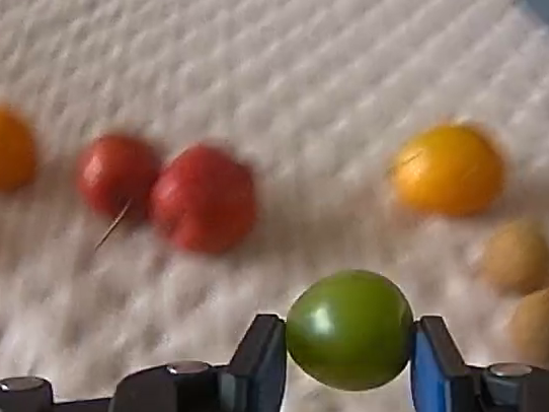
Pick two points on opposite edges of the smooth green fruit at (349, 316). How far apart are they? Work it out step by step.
True size ≈ 2.5 cm
Edges: (349, 270), (349, 392)
Size in the image = 392 - 270 = 122 px
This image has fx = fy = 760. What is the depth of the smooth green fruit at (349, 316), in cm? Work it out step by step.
Distance = focal length * true size / size in the image = 760 * 2.5 / 122 = 15.6 cm
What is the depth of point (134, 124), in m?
0.294
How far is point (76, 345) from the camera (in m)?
0.207
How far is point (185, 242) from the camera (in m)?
0.229
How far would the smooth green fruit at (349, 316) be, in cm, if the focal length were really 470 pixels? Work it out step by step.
Distance = focal length * true size / size in the image = 470 * 2.5 / 122 = 9.6 cm
